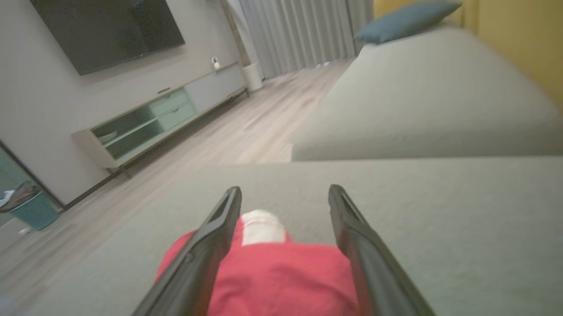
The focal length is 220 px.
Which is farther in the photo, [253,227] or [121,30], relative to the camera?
[121,30]

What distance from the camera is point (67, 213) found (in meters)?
1.683

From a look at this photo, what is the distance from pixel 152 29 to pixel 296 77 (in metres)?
1.855

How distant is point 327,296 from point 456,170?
246 mm

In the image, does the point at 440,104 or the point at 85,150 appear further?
the point at 85,150

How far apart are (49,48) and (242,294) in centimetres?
255.3

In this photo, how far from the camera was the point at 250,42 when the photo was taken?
3645 millimetres

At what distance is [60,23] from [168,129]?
1.117 m

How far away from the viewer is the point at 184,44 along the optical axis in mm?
2553

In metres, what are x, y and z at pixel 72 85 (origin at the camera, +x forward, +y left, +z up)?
(1.738, 1.757, 0.755)

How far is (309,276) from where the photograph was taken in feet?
0.462

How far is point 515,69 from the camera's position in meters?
0.510

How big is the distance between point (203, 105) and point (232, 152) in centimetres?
121.1

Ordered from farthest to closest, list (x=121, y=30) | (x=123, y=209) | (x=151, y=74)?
1. (x=151, y=74)
2. (x=121, y=30)
3. (x=123, y=209)

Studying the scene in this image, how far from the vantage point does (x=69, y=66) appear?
5.615 feet

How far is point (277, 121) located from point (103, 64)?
1640mm

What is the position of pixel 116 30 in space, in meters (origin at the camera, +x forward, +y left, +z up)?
(1.929, 1.534, 1.353)

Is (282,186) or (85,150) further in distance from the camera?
(85,150)

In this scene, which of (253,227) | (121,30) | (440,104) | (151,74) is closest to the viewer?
(253,227)

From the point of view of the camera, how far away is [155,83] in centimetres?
234.5

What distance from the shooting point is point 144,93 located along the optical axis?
88.70 inches

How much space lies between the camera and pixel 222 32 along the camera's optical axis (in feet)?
10.215

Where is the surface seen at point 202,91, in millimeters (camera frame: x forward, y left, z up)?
(2430, 894, 950)
